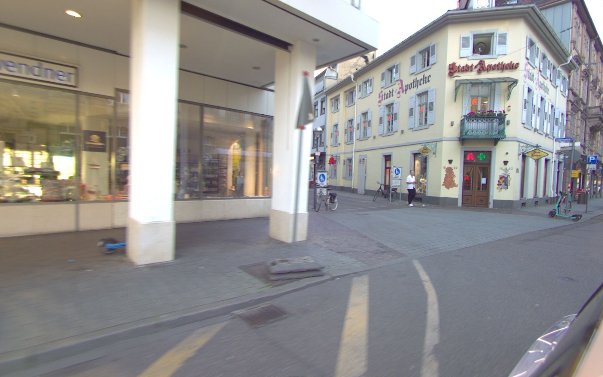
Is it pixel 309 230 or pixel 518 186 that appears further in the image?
pixel 518 186

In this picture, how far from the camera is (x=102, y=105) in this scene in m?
7.96

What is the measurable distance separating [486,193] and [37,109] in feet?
65.6

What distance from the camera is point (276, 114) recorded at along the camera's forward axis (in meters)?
7.20

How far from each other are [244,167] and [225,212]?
103 inches

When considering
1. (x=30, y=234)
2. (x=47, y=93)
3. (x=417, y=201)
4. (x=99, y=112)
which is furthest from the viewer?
(x=417, y=201)

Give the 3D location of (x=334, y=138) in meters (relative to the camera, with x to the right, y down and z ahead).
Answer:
(3.96, -4.73, 32.93)

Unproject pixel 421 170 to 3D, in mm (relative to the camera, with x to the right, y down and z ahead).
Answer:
(8212, -900, 20551)

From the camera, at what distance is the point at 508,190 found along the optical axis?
16.9 metres

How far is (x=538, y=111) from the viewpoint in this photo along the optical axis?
61.9ft

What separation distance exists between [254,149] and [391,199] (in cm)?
1099

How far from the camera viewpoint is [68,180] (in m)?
10.3

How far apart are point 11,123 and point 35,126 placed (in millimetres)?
646

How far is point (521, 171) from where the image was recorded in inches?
678

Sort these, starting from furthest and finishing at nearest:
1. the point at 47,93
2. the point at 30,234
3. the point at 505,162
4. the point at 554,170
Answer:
the point at 554,170
the point at 505,162
the point at 47,93
the point at 30,234

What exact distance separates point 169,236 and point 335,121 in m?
28.2

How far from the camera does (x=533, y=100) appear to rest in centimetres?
1820

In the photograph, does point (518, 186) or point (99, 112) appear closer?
point (99, 112)

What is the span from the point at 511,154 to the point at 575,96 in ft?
45.7

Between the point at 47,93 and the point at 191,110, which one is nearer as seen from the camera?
the point at 47,93

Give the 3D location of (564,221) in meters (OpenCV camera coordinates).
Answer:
(10.99, 1.43, 12.83)

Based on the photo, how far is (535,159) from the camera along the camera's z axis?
18814 mm

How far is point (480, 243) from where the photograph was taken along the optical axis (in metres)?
7.74
